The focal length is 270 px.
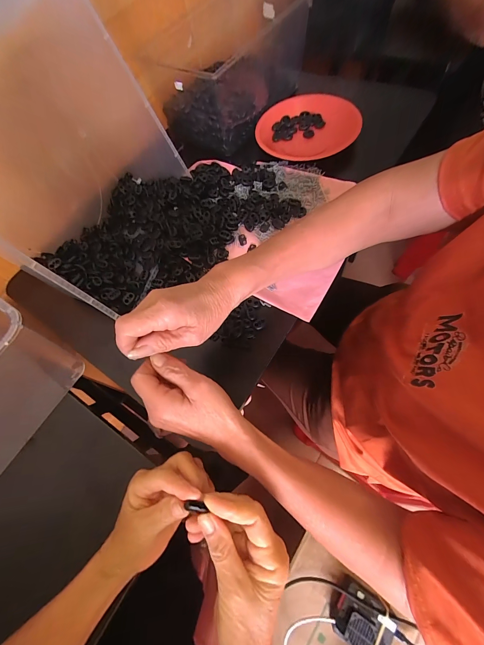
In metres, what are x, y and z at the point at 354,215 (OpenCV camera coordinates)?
(0.126, -0.120, 0.298)

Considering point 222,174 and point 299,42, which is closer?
point 222,174

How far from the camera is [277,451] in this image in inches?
10.53

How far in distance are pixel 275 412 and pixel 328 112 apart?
2.936 ft

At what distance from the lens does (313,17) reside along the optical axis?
21.08 inches

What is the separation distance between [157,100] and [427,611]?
0.880m

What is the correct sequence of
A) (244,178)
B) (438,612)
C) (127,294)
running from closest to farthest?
(438,612), (127,294), (244,178)

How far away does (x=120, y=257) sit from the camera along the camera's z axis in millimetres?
451

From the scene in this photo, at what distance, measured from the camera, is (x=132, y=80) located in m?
0.378

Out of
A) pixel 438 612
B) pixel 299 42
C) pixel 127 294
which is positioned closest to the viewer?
pixel 438 612

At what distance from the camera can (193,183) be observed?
481 millimetres

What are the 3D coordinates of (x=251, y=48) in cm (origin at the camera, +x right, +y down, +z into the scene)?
(1.8, -51.8, 50.3)

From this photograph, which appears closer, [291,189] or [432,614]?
[432,614]

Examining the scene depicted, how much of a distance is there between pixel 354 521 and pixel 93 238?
1.789 ft

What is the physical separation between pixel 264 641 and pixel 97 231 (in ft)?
1.854

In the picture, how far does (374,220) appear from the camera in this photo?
1.015 feet

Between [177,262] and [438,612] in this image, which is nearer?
[438,612]

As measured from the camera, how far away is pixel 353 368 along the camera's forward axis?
16.47 inches

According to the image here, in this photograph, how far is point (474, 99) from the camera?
2.533 feet

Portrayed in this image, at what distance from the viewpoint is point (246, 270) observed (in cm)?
28.5

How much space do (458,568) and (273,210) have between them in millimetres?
467

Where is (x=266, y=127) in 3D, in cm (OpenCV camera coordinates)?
(5.1, -40.8, 55.6)

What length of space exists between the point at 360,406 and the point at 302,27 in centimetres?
73.9
